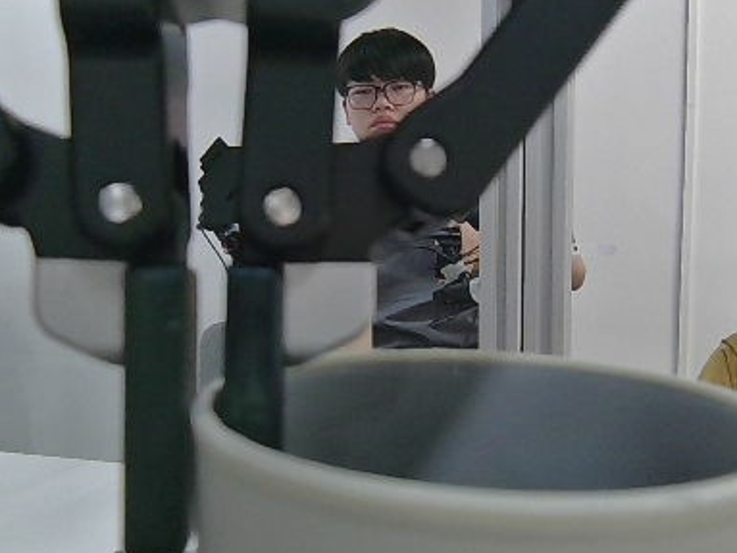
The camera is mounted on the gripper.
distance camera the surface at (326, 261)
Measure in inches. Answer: ~5.0 inches
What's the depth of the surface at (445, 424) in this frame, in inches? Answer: ~6.5 inches
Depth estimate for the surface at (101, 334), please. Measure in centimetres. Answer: ~12.8 centimetres
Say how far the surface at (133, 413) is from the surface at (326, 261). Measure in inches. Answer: ~1.4 inches
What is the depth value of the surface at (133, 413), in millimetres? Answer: ~127 millimetres
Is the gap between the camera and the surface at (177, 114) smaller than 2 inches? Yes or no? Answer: No
